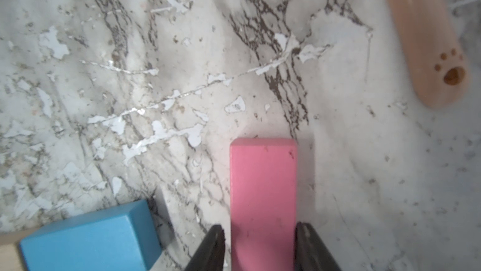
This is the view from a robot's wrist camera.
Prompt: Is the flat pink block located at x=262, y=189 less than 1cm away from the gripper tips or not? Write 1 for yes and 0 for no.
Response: 0

